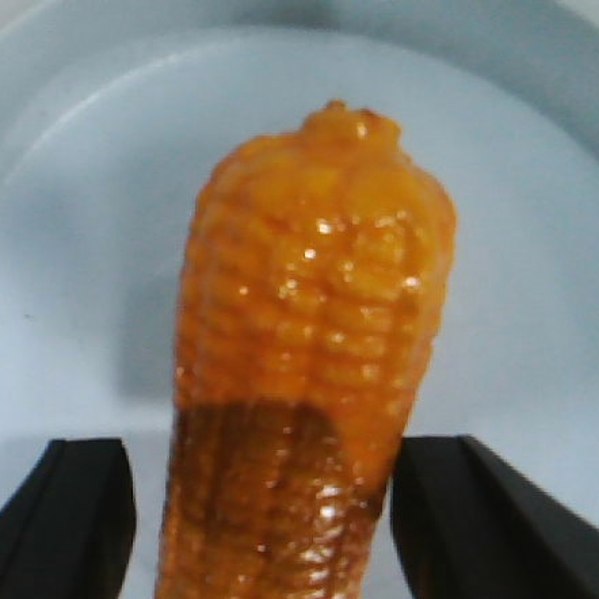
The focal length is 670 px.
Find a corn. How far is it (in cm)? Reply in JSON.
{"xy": [319, 256], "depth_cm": 8.8}
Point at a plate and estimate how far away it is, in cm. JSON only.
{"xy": [8, 312], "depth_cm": 14.3}
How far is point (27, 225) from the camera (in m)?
0.137
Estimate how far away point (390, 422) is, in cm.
9.9
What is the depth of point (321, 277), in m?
0.089
